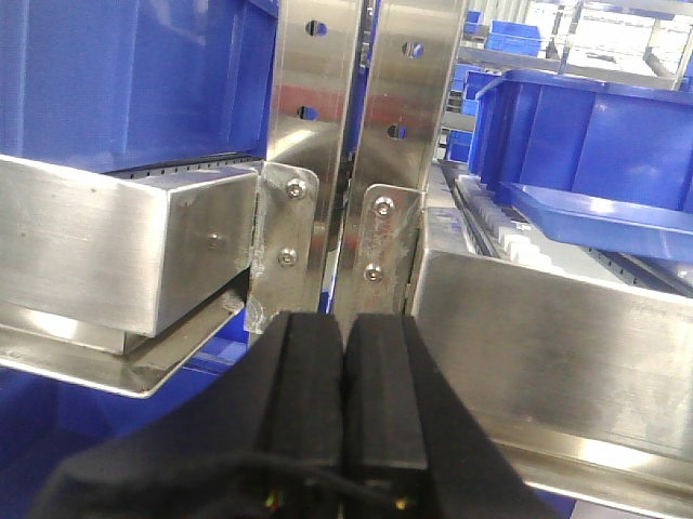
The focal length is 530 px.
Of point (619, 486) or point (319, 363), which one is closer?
point (319, 363)

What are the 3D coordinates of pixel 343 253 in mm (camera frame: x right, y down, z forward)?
(7, 12, 353)

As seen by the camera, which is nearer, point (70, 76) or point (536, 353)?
point (536, 353)

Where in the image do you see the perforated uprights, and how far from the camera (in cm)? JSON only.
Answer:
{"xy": [314, 130], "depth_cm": 32.3}

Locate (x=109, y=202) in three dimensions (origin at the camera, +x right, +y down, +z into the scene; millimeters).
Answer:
(-96, -14, 231)

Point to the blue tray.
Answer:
(606, 216)

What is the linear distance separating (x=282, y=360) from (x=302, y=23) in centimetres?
27.3

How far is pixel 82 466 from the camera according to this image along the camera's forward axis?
0.057 metres

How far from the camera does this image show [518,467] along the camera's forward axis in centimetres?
23.1

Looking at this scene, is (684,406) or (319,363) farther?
(684,406)

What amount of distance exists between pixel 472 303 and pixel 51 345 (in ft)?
0.640

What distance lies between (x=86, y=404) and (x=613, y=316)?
2.882 feet

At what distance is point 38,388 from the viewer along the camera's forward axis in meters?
0.851

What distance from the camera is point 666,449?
228mm

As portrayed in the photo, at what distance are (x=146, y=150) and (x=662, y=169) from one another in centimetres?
58.4

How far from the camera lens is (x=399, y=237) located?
33.7cm

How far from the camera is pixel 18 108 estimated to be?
29.7 centimetres

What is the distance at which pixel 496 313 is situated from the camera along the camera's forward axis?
218 millimetres

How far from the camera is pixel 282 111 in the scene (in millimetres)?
330
